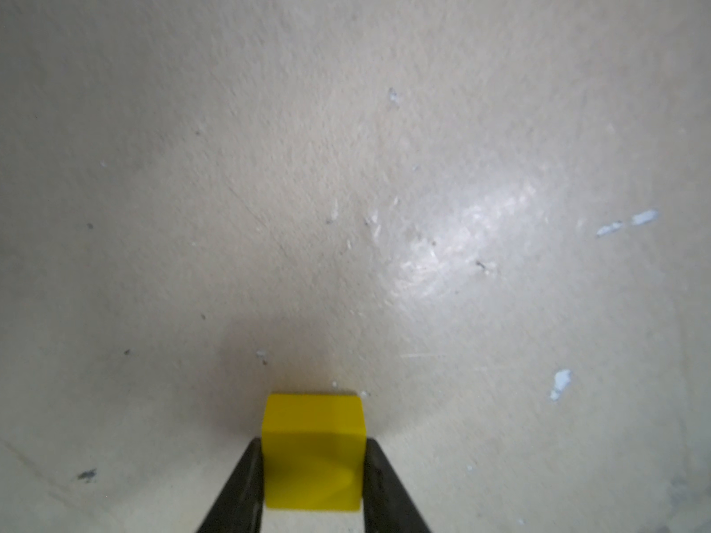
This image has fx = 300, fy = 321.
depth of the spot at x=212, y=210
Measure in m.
Depth: 0.078 m.
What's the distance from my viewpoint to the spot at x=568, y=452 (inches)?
4.6 in from the camera.
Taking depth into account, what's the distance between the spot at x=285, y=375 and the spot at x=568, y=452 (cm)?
Roughly 10.3 cm in a straight line.
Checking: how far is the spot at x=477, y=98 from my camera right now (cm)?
Approximately 7.9 cm.
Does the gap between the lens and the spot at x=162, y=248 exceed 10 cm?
No.
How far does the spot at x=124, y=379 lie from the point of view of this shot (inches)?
It's about 3.5 in away.
